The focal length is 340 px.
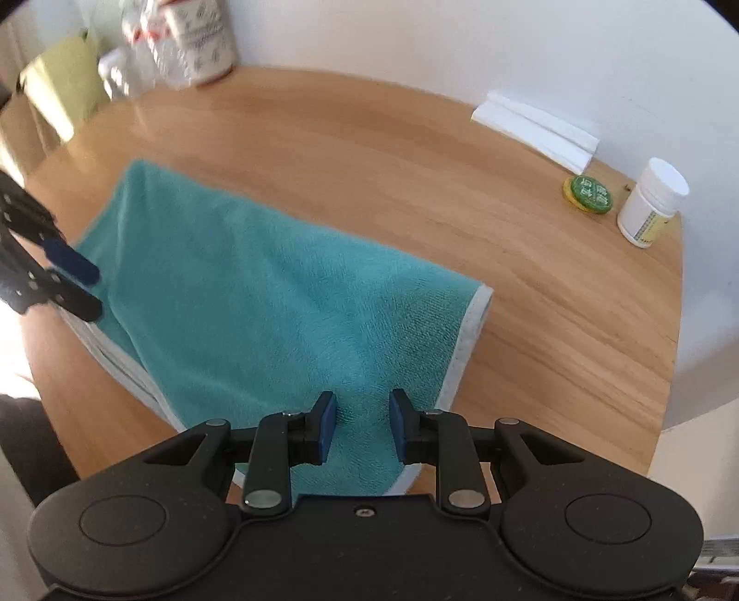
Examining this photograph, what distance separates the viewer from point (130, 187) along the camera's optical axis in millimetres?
234

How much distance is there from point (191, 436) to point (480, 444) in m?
0.077

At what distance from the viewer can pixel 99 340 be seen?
19.1cm

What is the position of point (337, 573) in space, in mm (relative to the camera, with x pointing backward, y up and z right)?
(-41, -37, -5)

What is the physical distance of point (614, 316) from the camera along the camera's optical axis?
0.581 ft

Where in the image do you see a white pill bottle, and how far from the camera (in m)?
(651, 204), 0.168 m

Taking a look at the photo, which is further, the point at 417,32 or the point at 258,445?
the point at 417,32

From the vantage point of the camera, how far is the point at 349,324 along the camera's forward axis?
0.553 ft

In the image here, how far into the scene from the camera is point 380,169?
0.815 feet

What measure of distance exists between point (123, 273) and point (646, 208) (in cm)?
38.2

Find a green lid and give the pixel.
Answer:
[589,194]

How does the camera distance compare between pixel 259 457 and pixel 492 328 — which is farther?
pixel 492 328

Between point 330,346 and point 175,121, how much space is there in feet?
1.314

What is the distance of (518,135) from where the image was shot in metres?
0.255

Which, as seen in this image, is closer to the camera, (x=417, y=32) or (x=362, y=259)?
(x=362, y=259)

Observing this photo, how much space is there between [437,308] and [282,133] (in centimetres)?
24.4

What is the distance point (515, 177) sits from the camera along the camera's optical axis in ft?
0.775

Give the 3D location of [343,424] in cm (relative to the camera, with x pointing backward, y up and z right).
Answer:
(-14.1, -4.3, -1.4)

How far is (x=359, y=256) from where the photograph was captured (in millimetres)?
177
